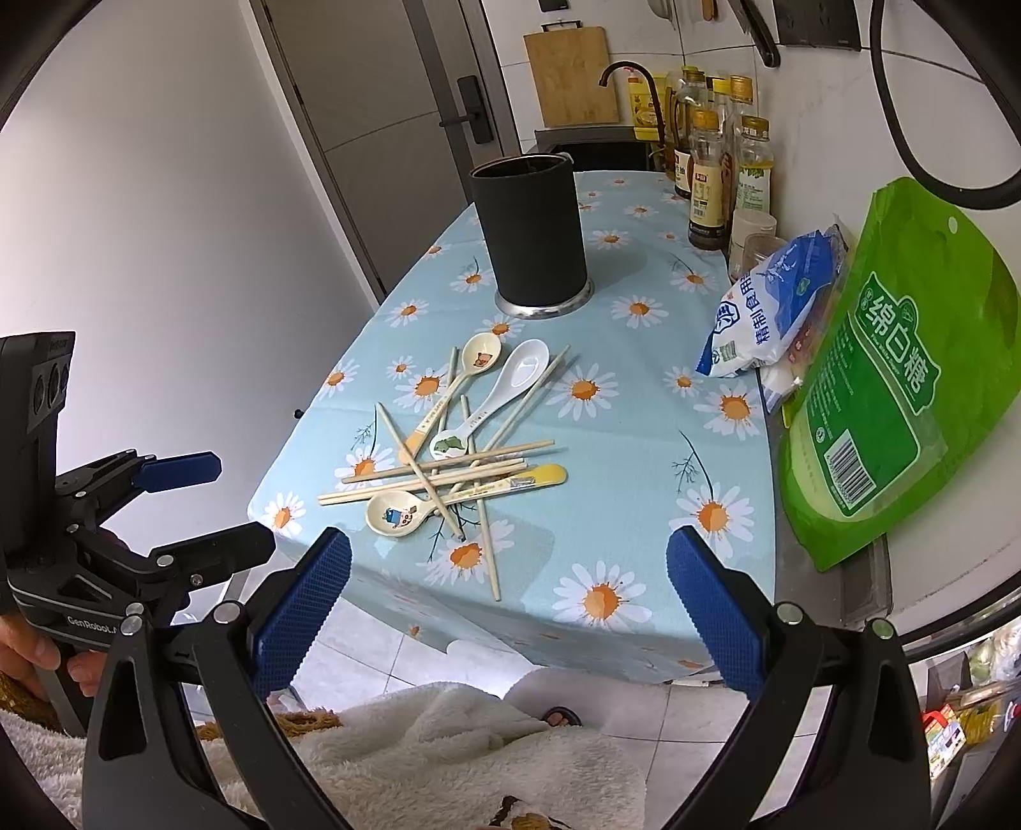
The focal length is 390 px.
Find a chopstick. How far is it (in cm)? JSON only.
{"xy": [434, 497], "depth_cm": 29.1}
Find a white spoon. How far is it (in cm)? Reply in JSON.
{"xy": [526, 364], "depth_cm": 35.6}
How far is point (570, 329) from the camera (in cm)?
39.8
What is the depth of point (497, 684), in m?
0.919
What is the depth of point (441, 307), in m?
0.479
